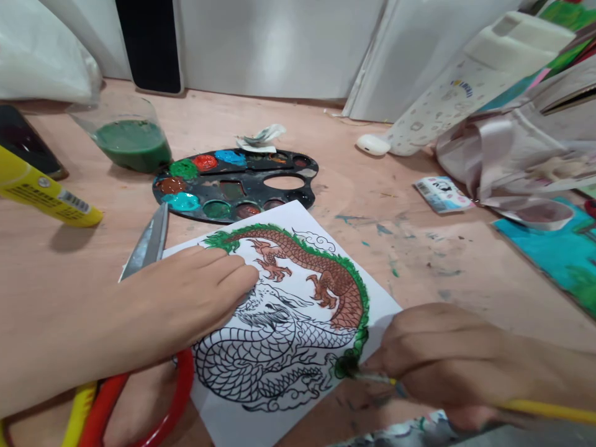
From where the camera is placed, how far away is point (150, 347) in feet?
0.334

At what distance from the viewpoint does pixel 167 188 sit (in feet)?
0.645

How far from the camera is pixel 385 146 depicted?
14.01 inches

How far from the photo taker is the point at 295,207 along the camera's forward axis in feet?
0.785

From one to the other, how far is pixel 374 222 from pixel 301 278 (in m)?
0.142

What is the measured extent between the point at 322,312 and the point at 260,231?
0.119 m

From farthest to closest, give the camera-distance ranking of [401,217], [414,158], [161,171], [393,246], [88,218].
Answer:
[414,158] > [401,217] > [393,246] > [161,171] > [88,218]

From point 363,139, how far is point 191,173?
0.289 metres

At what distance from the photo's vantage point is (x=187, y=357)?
0.444 ft

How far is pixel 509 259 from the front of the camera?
0.326m

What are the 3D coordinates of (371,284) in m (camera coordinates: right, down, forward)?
(0.074, 0.085, 0.225)

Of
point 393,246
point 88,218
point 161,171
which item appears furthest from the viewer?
point 393,246

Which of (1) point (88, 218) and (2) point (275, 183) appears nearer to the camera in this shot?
(1) point (88, 218)

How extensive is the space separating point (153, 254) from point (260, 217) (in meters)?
0.115

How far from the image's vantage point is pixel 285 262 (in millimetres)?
205

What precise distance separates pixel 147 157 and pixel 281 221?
176 millimetres

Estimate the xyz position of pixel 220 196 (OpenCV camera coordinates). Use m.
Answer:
(-0.090, -0.042, 0.215)

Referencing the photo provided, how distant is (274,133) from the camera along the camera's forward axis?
26.5cm

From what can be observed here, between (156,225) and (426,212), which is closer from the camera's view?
(156,225)

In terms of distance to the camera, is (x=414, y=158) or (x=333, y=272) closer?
(x=333, y=272)

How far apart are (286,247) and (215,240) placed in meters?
0.075

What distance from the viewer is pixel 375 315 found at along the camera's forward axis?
0.680 ft

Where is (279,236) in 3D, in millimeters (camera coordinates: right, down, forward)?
(-22, 18, 216)
